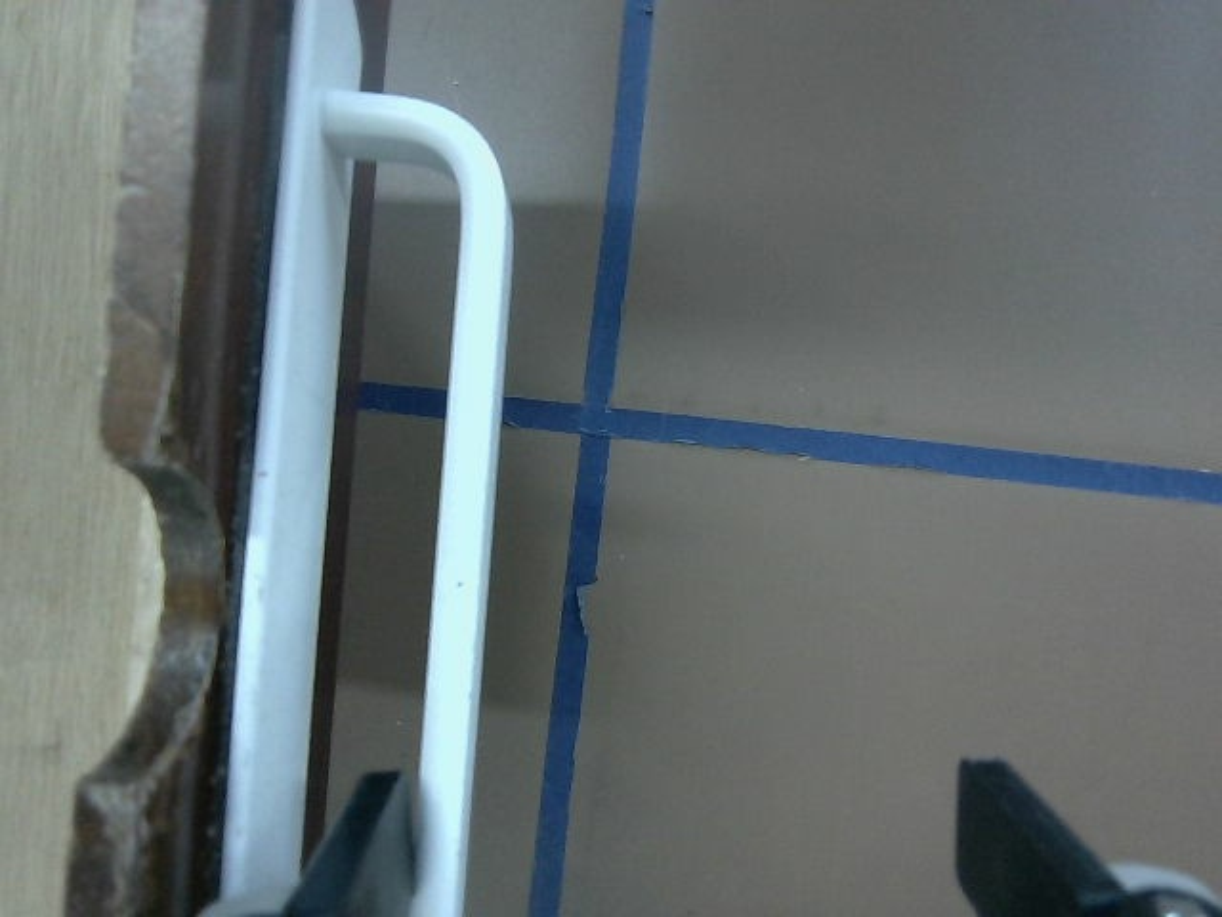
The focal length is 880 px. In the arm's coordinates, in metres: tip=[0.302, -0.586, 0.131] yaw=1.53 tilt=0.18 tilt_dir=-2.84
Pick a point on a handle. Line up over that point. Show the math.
Handle: pixel (337, 125)
Where the gripper would land: (678, 669)
Error right in the picture ≈ -0.055 m
Error up in the picture ≈ 0.114 m
Picture right, in the arm's axes = (cos(yaw), sin(yaw)) = (cos(1.53), sin(1.53)) = (0.041, 0.999)
Picture up, in the arm's axes = (-sin(yaw), cos(yaw)) = (-0.999, 0.041)
Move = error right * picture right + error up * picture up = -0.055 * (0.041, 0.999) + 0.114 * (-0.999, 0.041) = (-0.116, -0.050) m
New position = tip + move = (0.302, -0.586) + (-0.116, -0.050) = (0.186, -0.636) m
Distance to move = sqrt((-0.116)^2 + (-0.050)^2) = 0.126 m
Already lined up (within 0.02 m)? 0.126 >= 0.02, so no
